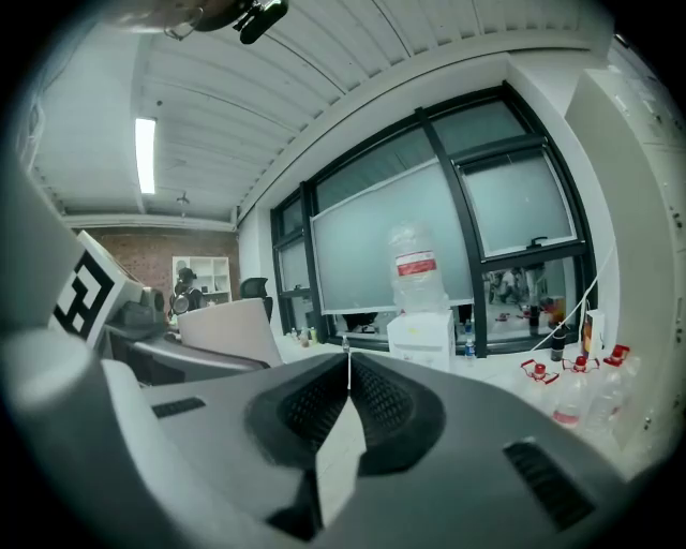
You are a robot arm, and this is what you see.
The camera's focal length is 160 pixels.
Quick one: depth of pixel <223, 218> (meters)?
2.81 metres
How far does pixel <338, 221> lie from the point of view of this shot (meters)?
1.77 metres
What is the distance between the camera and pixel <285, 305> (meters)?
2.53 metres
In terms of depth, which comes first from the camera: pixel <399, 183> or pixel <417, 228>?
pixel <417, 228>
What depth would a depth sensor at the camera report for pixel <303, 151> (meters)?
1.60 metres
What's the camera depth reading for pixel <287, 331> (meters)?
2.51 metres
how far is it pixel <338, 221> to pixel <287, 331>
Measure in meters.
1.92 metres
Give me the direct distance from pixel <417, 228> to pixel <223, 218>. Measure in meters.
3.69 metres
